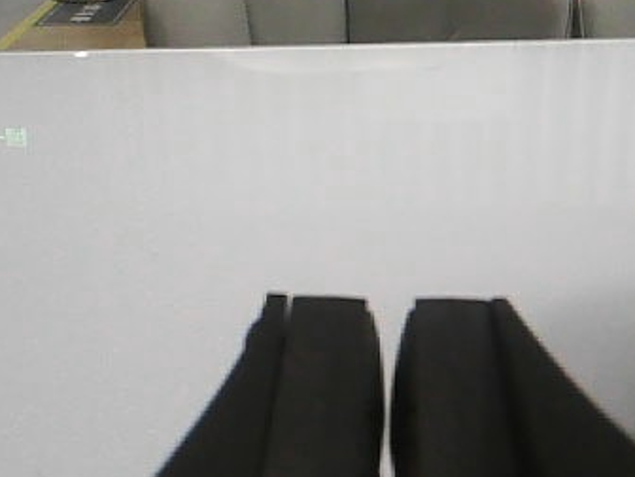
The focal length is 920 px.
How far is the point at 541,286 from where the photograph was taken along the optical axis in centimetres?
47.7

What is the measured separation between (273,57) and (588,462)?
2.518ft

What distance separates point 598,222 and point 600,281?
67 millimetres

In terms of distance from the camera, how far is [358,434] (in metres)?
0.088

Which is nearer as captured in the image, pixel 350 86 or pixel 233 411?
pixel 233 411

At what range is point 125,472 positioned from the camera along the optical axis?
1.240 ft

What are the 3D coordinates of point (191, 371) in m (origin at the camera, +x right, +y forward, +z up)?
(-0.056, 0.430, -0.059)

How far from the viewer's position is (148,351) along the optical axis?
44.6 centimetres

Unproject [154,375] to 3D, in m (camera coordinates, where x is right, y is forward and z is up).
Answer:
(-0.072, 0.431, -0.060)

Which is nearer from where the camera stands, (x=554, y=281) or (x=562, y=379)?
(x=562, y=379)

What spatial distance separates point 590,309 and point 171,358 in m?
0.203

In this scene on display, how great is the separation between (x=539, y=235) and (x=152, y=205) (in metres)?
0.235

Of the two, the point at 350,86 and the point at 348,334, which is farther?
the point at 350,86

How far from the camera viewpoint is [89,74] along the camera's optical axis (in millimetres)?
788

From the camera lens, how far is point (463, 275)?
491 mm

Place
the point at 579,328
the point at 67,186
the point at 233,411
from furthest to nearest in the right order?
the point at 67,186, the point at 579,328, the point at 233,411

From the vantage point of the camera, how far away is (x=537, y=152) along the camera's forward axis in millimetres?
626

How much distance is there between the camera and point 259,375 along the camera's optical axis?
3.80 inches

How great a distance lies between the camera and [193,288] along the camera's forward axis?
49.2 centimetres

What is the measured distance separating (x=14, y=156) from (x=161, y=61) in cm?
21.1

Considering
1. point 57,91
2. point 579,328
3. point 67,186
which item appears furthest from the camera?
point 57,91

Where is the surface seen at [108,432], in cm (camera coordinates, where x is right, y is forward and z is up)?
(-8.5, 39.9, -7.8)
